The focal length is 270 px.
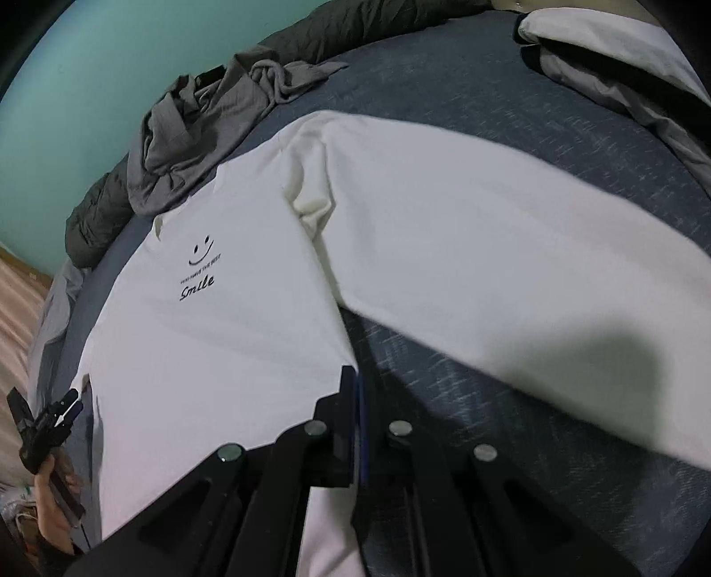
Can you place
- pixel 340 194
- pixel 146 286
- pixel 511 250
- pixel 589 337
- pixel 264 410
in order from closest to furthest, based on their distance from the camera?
pixel 589 337
pixel 511 250
pixel 264 410
pixel 340 194
pixel 146 286

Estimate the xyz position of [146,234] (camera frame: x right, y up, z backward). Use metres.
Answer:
(-0.449, 0.150, -0.448)

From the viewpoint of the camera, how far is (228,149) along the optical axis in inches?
16.95

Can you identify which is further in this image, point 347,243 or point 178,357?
point 178,357

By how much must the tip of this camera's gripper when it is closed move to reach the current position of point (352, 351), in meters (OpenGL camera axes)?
(-0.002, 0.013, -0.006)

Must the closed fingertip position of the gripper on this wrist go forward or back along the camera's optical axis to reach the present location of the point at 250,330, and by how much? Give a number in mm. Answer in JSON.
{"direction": "forward", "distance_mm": 44}

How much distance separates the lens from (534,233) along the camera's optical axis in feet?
0.379

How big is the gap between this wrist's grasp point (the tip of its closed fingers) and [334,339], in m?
0.024

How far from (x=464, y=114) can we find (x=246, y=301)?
246mm

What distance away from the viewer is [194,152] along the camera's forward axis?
462 millimetres

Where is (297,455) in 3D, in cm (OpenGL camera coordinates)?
(-1.6, -4.2, -6.7)

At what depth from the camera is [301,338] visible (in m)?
0.151

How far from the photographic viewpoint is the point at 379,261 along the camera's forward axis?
0.499 feet

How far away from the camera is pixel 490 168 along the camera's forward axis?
0.147 metres

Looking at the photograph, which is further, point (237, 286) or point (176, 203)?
point (176, 203)

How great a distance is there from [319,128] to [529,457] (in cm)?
32.6

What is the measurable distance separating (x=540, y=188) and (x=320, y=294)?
14.7 cm

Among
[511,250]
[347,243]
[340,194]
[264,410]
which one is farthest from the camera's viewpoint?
[340,194]

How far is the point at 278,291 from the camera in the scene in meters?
0.175

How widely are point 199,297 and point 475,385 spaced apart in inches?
9.05

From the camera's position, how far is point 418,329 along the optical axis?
124 millimetres

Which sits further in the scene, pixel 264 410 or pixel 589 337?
pixel 264 410

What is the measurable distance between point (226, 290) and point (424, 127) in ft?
0.714

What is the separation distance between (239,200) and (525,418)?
310mm

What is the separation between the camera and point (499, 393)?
0.094 m

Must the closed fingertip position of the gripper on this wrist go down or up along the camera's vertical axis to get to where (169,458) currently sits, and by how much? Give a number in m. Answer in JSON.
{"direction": "down", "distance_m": 0.090}

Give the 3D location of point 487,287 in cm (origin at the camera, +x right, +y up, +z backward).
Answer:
(6.2, 0.8, -11.7)
